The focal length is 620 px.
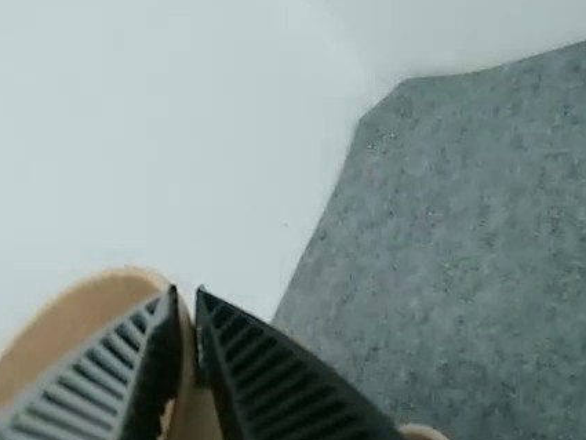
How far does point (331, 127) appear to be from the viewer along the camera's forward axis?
0.593m

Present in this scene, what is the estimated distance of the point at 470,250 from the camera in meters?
0.449

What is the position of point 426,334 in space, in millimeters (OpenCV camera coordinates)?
(87, 75, 422)

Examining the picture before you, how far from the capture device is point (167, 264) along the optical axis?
0.459m

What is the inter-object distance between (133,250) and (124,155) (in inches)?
2.72

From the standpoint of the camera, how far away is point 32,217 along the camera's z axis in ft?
1.291

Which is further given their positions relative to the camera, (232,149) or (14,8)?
(232,149)

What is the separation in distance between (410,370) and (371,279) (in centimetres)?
9.4

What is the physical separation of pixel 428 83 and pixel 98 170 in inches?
13.72

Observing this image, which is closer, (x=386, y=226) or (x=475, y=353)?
(x=475, y=353)

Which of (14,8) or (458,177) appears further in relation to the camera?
(458,177)

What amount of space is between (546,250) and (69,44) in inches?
13.54

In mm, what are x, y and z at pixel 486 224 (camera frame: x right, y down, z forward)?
(135, 3, 457)

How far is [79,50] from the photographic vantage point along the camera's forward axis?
16.70 inches

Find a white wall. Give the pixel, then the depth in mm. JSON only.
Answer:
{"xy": [71, 40], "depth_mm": 420}

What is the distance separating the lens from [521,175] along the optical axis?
46.7cm

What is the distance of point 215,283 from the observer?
0.487m

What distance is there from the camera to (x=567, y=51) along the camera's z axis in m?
0.530
